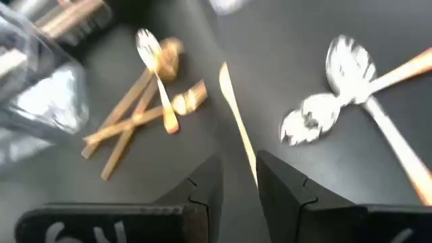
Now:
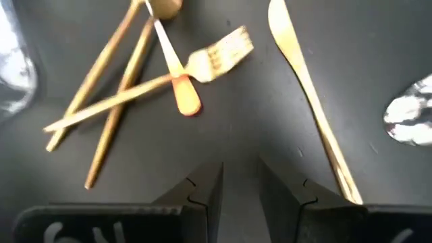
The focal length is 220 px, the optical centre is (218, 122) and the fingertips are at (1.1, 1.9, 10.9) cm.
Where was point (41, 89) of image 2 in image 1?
[90, 121]
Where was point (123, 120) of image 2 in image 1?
[132, 140]
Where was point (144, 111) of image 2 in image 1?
[146, 132]
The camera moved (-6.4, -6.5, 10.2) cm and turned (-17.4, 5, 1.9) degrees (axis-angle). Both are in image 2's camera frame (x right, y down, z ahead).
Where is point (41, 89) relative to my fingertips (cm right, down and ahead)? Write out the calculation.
Same point in image 1: (90, 121)
Lens distortion: small
Without the rotation = (90, 121) rotated by (17.4, -5, -1.9) degrees = (55, 55)
Disparity in y = 55 − 89 = -34 px
Pixels from centre = 55 − 122 = -67 px
Depth = (focal length × move down − pixels from centre × move ahead) ÷ disparity = (220 × (-6.5) − (-67) × 10.2) ÷ (-34) = (-1430 − (-683.4)) ÷ (-34) = -746.6 ÷ (-34) = 22.0 cm
Right of the camera ≈ -18.0 cm
Down from the camera ≈ -3.4 cm
From the fingertips = (right, down, depth) − fingertips = (-18.0, -3.4, 22.0) − (1.1, 1.9, 10.9) = (-19.1, -5.3, 11.1) cm
If I closed now, would that point be between the fingertips? no
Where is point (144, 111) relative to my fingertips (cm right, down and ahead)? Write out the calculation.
Same point in image 1: (146, 132)
Lens distortion: small
Without the rotation = (146, 132) rotated by (17.4, -5, -1.9) degrees = (120, 66)
Disparity in y = 66 − 111 = -45 px
Pixels from centre = 66 − 122 = -56 px
Depth = (focal length × move down − pixels from centre × move ahead) ÷ disparity = (220 × (-6.5) − (-56) × 10.2) ÷ (-45) = (-1430 − (-571.2)) ÷ (-45) = -858.8 ÷ (-45) = 19.1 cm
Right of the camera = (x − centre x) × depth ÷ focal length = (144 − 218) × 19.1 ÷ 220 = -6.4 cm
Down from the camera = (y − centre y) × depth ÷ focal length = (111 − 122) × 19.1 ÷ 220 = -1.0 cm
From the fingertips = (right, down, depth) − fingertips = (-6.4, -1.0, 19.1) − (1.1, 1.9, 10.9) = (-7.5, -2.9, 8.2) cm
If I closed now, would that point be between the fingertips? no
